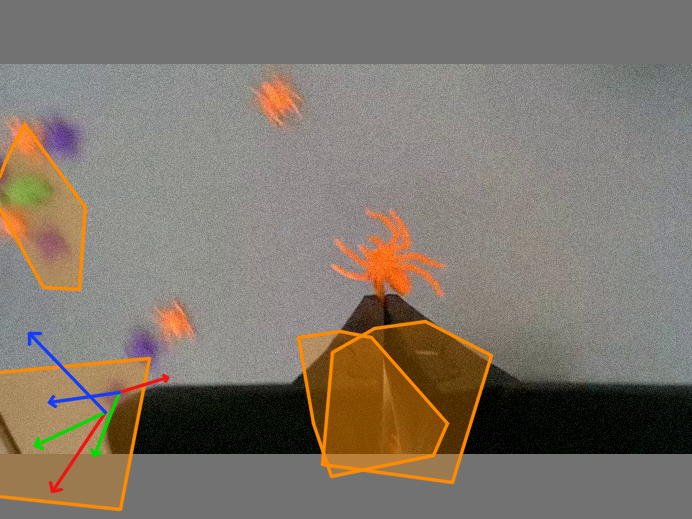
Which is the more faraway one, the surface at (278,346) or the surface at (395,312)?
The surface at (278,346)
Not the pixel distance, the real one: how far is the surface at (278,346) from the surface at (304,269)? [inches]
2.4 inches
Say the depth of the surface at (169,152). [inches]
9.5 inches
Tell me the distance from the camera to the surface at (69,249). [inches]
10.2 inches
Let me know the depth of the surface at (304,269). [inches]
9.9 inches
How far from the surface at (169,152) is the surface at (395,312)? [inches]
8.7 inches
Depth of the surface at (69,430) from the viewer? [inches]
11.4 inches
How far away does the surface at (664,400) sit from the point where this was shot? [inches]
1.4 inches
